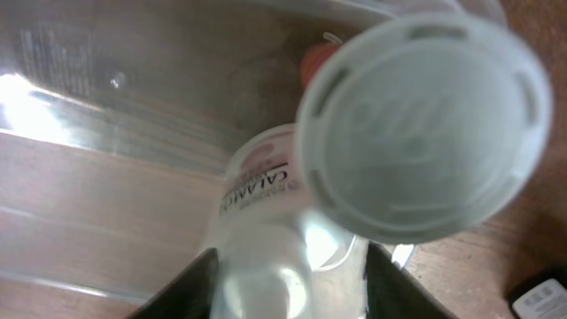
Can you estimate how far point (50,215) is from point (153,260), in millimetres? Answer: Just about 90 mm.
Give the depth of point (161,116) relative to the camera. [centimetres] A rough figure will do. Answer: That's 19 cm.
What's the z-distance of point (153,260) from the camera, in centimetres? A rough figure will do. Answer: It's 24 cm away.
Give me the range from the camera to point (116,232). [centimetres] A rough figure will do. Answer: Close to 23 cm.
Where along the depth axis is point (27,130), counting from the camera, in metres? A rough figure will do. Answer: The camera is 0.20 m from point (27,130).
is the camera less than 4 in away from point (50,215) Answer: No
